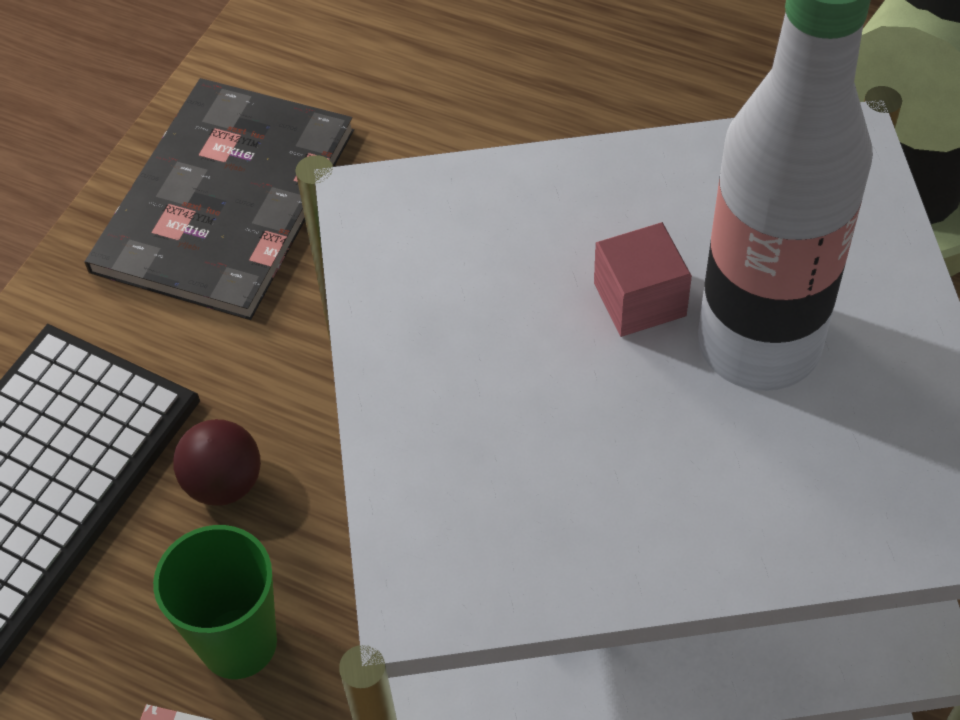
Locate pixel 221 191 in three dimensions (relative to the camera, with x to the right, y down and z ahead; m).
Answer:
(-0.194, -0.127, 1.184)

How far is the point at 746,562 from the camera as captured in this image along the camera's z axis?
0.69m

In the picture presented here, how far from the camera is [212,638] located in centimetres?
90.7

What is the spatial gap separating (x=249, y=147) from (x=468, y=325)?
0.49m

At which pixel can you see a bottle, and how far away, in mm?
(788, 203), 630 mm

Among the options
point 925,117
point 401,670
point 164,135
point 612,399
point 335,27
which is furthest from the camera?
point 335,27

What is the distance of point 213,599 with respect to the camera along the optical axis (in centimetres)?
98.6

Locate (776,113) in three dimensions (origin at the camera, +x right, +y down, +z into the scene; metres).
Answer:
(0.115, -0.096, 0.612)

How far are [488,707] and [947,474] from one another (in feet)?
0.85

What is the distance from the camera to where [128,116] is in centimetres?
215.8

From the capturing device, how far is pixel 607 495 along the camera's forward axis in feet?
2.35

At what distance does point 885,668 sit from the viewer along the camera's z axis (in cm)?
80.9

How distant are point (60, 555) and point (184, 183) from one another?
315mm

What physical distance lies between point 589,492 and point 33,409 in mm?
511

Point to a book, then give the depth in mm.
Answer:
[218, 199], 1179 mm

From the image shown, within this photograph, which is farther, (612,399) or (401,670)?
(612,399)

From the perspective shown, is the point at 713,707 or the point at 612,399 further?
the point at 713,707

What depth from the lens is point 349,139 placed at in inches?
48.35

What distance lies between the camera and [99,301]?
1.15 m
